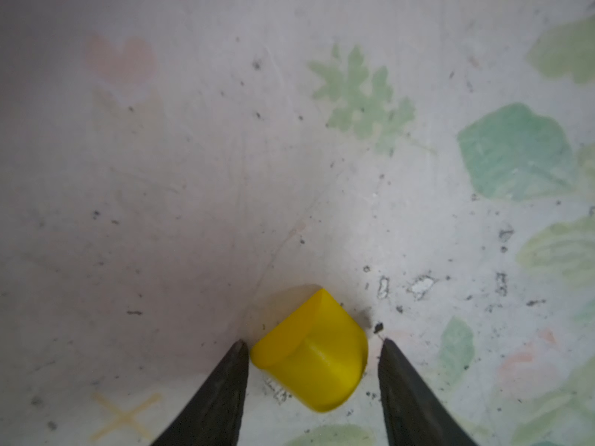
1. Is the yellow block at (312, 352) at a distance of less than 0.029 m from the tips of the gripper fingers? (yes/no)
yes
